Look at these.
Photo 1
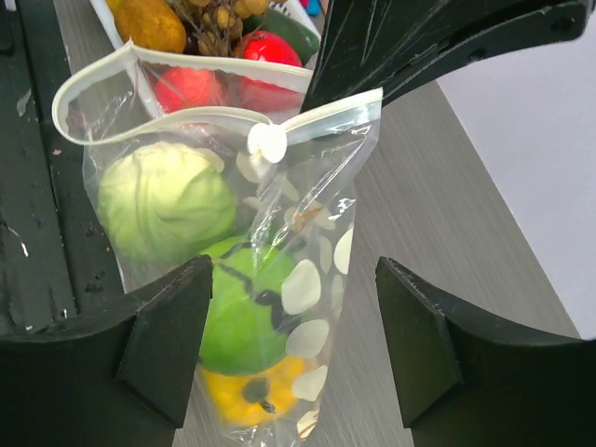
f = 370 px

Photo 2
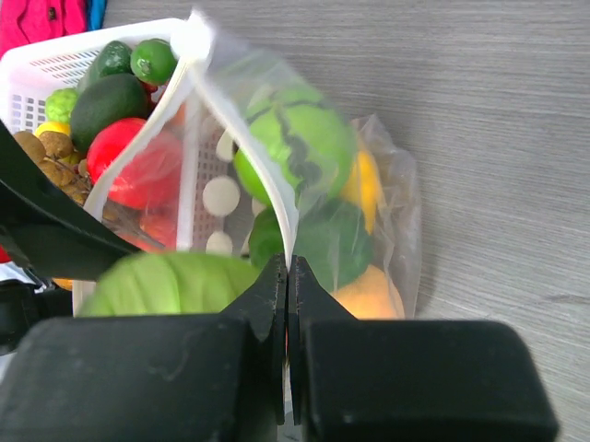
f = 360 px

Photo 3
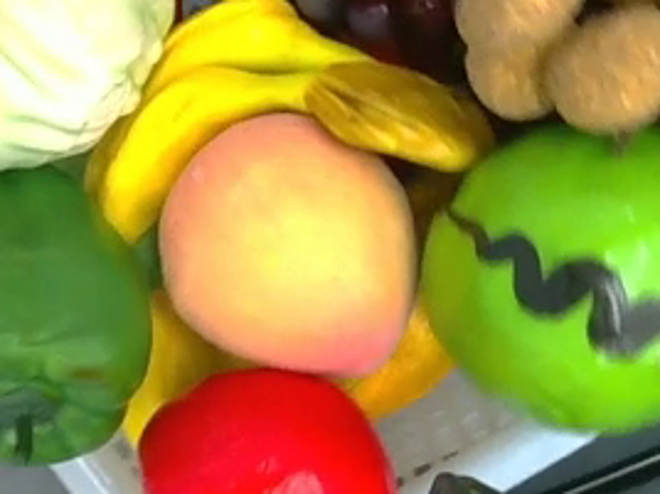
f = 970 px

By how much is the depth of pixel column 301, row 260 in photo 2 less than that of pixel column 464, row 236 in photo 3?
118 mm
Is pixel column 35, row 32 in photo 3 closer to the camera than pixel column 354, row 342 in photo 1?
yes
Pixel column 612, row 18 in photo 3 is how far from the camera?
228 mm
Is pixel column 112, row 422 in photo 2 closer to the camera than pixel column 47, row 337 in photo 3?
yes
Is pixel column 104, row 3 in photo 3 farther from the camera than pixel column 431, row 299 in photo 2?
no
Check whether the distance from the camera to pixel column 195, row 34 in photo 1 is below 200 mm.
no
